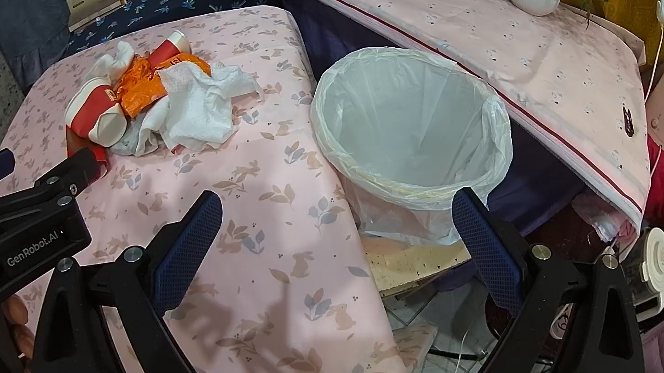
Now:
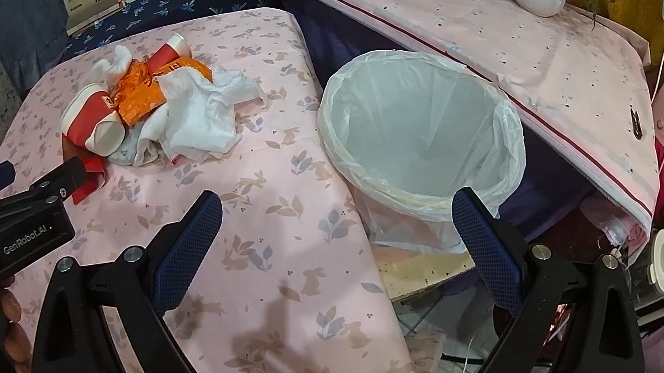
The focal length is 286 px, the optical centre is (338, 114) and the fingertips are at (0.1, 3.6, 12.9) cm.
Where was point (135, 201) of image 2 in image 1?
[135, 188]
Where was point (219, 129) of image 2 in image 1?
[217, 120]
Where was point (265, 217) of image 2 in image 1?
[259, 203]
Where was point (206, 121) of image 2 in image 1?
[204, 113]
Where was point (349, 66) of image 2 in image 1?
[342, 62]
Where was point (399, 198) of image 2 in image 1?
[385, 187]
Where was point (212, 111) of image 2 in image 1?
[211, 104]
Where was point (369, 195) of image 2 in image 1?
[357, 184]
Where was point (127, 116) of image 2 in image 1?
[129, 108]
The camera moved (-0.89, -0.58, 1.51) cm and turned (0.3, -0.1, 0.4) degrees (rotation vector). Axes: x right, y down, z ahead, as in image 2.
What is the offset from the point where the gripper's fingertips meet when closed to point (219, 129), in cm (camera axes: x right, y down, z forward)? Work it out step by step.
Match in image 1: (217, 120)
Lens distortion: small
Corrected for the turn = (217, 120) rotated by (-0.3, 0.1, -0.4) degrees = (218, 122)
Disparity in y = 122 - 129 = -7 px, too small to triangulate
Depth by eye ~ 28.7 cm
Right of the camera ~ -12.7 cm
Down from the camera ~ 1.6 cm
From the fingertips = (right, down, depth) - fingertips = (-12.7, 1.6, 28.7) - (0.1, 3.6, 12.9) = (-12.8, -2.0, 15.8) cm
Would closing now pinch that exact spot? no
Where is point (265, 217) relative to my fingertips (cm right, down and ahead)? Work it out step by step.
Match in image 1: (259, 203)
Lens distortion: too large to triangulate
Depth by eye ~ 23.9 cm
Right of the camera ~ -6.5 cm
Down from the camera ~ 9.3 cm
From the fingertips = (right, down, depth) - fingertips = (-6.5, 9.3, 23.9) - (0.1, 3.6, 12.9) = (-6.6, 5.7, 11.0) cm
Would closing now pinch that exact spot? no
